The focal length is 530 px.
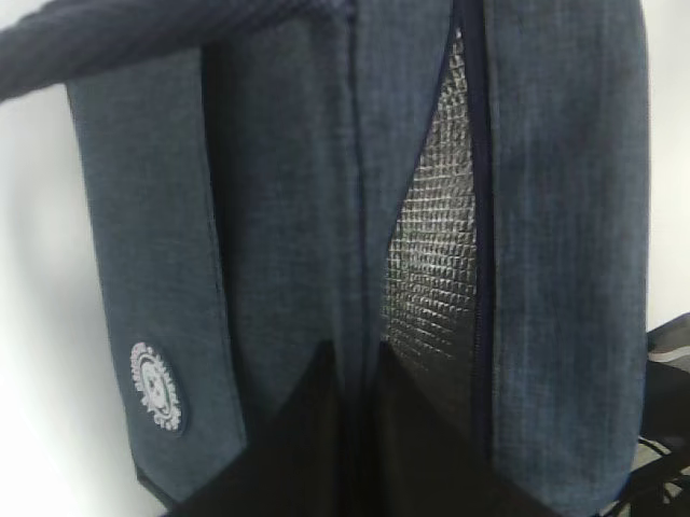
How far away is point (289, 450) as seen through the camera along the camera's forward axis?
7.7 cm

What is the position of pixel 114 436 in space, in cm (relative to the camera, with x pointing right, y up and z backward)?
(-11.4, -9.7, -26.5)

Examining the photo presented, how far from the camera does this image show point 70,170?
0.247m

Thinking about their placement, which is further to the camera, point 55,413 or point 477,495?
point 55,413

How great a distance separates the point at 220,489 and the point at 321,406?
2.5cm

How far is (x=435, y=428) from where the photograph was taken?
0.083 m

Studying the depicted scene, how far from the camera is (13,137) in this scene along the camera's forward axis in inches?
9.35

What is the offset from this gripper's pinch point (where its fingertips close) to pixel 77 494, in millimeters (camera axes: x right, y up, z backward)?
(-133, -92, -140)

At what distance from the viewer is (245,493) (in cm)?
6.6

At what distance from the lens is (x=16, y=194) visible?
9.44 inches

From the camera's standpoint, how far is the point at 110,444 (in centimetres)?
26.5

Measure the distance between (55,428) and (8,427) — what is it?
0.065 ft

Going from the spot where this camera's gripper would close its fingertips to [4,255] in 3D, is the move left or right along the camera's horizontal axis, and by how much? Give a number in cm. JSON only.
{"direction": "left", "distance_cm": 15.5}

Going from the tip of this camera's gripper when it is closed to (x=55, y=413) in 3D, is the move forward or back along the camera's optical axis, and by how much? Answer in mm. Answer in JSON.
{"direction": "forward", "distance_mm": 134}

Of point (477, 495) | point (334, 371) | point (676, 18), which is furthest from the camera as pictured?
point (676, 18)

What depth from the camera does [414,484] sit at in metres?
0.068

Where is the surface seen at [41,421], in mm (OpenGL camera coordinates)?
(-143, -85, -252)

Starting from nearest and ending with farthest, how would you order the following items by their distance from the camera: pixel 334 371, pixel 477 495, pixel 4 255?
pixel 477 495
pixel 334 371
pixel 4 255

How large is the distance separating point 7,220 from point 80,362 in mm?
74

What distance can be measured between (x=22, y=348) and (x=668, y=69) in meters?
0.441

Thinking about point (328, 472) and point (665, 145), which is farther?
point (665, 145)

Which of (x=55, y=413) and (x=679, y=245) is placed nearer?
(x=55, y=413)

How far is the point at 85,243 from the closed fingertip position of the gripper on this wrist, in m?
0.184

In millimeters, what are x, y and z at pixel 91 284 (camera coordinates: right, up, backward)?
(-121, -21, -255)

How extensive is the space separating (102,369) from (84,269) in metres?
0.050

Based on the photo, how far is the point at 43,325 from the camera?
0.249 meters

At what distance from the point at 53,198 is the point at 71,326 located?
0.061 m
